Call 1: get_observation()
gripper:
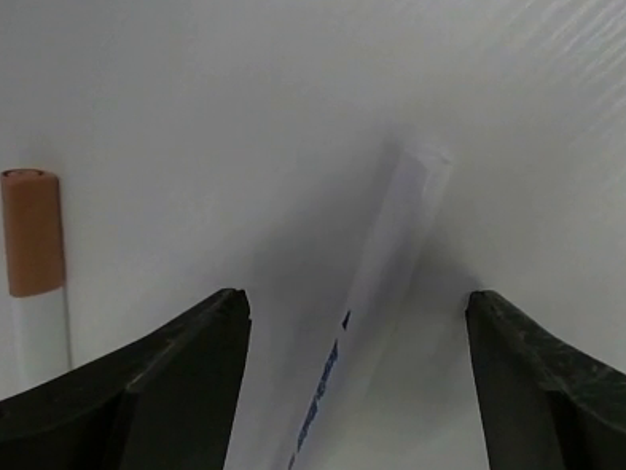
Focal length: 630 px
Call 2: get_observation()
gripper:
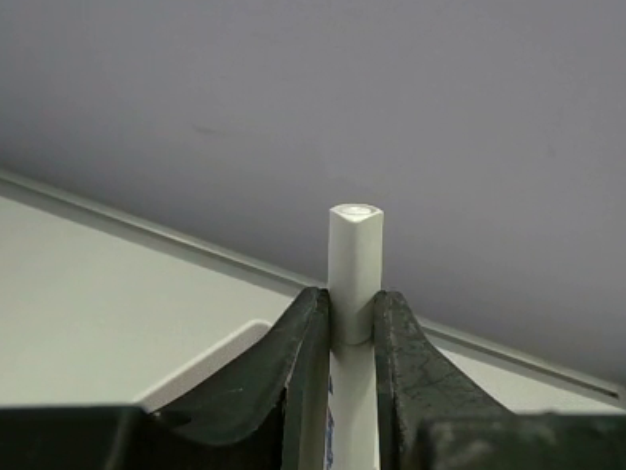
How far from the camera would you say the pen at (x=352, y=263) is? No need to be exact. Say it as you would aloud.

one hundred thirty-four millimetres

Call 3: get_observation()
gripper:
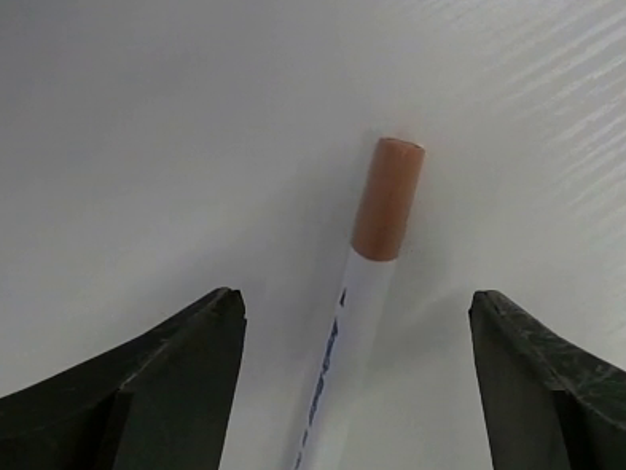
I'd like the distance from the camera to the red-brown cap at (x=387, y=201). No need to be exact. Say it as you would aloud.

one hundred fifty-seven millimetres

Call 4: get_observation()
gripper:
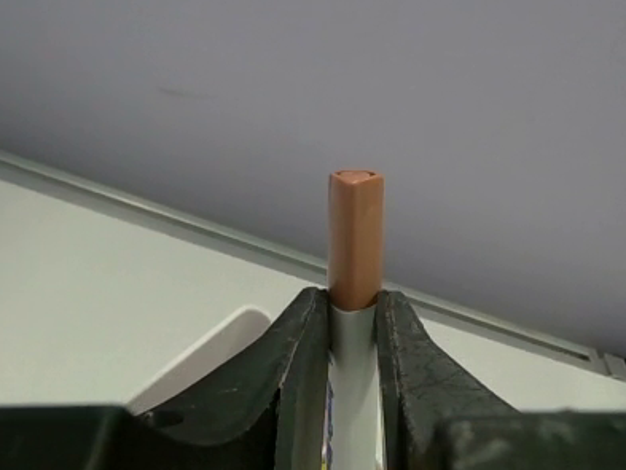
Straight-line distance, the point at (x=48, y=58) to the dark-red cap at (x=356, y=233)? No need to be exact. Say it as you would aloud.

three hundred ninety-six millimetres

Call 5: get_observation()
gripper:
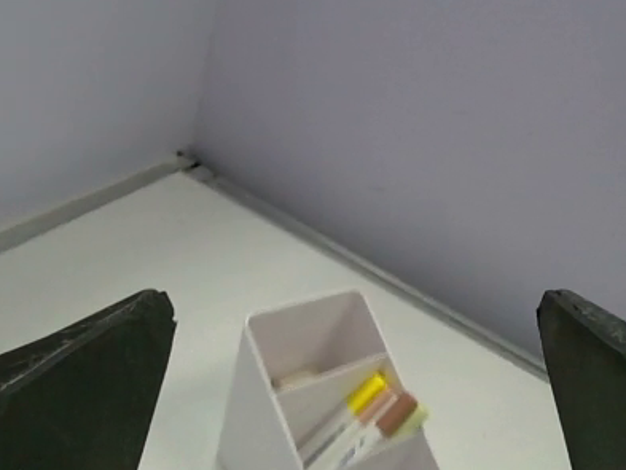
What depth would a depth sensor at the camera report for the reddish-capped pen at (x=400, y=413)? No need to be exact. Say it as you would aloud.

four hundred two millimetres

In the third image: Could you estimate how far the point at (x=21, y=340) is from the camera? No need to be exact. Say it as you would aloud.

one hundred ninety-seven millimetres

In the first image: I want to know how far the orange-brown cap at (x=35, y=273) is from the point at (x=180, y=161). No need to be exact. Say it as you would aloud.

forty-eight millimetres

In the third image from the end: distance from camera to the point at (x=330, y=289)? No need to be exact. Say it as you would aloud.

one hundred seventy-three millimetres

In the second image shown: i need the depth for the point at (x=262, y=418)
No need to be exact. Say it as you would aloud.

seventy-three millimetres

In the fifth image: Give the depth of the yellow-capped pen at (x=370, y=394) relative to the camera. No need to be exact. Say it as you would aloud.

four hundred twenty-two millimetres

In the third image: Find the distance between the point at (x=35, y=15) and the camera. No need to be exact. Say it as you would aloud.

one hundred seventy-two millimetres

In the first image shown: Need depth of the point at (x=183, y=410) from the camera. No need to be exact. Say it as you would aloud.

one hundred seven millimetres

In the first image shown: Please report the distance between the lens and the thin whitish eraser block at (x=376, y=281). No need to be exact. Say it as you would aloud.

one hundred forty-seven millimetres

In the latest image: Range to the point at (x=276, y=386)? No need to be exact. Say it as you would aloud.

four hundred thirty-eight millimetres

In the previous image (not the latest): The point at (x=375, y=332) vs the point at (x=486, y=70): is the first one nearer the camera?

yes

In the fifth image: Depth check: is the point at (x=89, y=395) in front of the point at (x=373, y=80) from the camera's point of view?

yes

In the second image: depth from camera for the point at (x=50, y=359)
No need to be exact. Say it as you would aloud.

three hundred fifty-one millimetres

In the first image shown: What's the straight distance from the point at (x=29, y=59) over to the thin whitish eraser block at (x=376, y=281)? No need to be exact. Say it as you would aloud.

ninety-six millimetres

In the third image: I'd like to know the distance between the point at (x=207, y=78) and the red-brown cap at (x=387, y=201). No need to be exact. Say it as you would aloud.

fifty-seven millimetres

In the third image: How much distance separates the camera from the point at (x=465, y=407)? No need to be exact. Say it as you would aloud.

one hundred seventy-two millimetres

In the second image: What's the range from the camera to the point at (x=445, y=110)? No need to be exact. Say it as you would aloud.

four hundred thirty-eight millimetres

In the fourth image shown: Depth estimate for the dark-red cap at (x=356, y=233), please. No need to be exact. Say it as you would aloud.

one hundred twenty-six millimetres

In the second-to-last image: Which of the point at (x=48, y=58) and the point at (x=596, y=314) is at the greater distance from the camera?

the point at (x=596, y=314)

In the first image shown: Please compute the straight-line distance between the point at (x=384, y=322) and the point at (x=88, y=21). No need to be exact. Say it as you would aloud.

ninety-seven millimetres

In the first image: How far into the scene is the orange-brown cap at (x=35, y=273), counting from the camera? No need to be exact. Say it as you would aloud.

one hundred sixty-two millimetres

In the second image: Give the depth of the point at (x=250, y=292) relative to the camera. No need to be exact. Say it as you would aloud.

four hundred forty-eight millimetres

